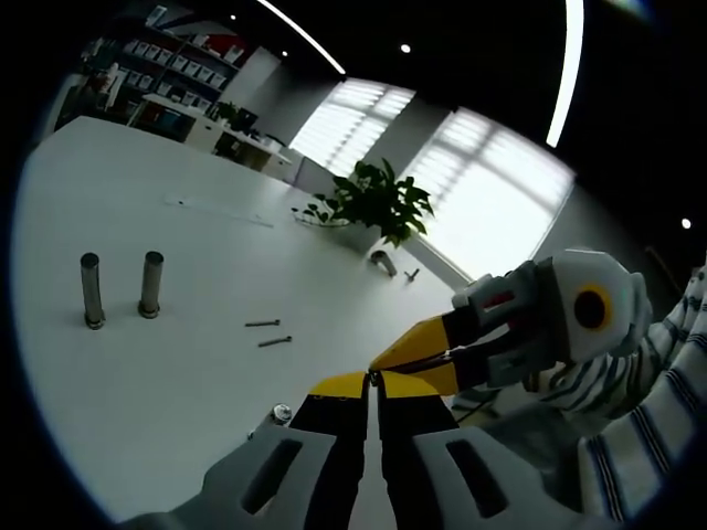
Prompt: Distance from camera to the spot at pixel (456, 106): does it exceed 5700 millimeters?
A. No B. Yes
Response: A. No

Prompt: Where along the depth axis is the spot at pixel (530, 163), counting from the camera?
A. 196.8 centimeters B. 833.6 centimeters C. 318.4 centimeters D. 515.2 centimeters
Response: A. 196.8 centimeters

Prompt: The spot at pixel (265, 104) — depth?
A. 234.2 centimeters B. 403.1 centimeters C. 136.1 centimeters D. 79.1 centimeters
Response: B. 403.1 centimeters

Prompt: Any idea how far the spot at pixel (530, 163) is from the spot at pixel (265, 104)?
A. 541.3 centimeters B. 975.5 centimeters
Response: A. 541.3 centimeters

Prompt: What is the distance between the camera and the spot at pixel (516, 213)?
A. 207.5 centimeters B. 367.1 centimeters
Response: A. 207.5 centimeters

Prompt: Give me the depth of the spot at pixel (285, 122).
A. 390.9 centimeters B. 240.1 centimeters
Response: A. 390.9 centimeters

